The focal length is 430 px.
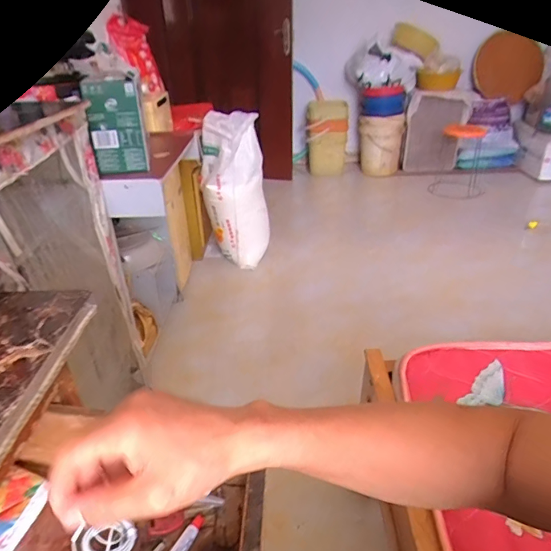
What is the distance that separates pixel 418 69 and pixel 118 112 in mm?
1625

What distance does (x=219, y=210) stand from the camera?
1.87m

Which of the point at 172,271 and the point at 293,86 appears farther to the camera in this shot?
the point at 293,86

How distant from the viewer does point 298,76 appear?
236.6cm

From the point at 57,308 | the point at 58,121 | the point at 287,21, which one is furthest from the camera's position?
the point at 287,21

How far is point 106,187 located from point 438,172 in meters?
1.92

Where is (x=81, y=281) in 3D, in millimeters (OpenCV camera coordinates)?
(-406, 13, 895)

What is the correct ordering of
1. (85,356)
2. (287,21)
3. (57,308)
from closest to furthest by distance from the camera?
(57,308) < (85,356) < (287,21)

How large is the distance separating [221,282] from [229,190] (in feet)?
1.39

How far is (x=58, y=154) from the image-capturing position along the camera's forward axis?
80.7 cm

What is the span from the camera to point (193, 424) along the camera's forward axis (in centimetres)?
29.2

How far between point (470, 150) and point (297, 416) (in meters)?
2.25

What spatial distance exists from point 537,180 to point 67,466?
2399 millimetres

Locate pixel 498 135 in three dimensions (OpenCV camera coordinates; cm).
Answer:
(105.3, -66.0, 201.0)

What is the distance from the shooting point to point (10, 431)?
309 mm

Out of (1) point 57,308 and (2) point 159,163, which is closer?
(1) point 57,308

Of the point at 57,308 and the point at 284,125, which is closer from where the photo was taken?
the point at 57,308

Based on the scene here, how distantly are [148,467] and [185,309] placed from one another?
5.179 ft

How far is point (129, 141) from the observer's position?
3.439ft

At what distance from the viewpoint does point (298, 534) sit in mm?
982

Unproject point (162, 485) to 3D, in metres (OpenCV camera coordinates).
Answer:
(-0.071, 0.132, 0.269)

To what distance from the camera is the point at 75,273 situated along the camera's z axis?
0.87 meters

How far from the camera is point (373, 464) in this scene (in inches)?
12.73
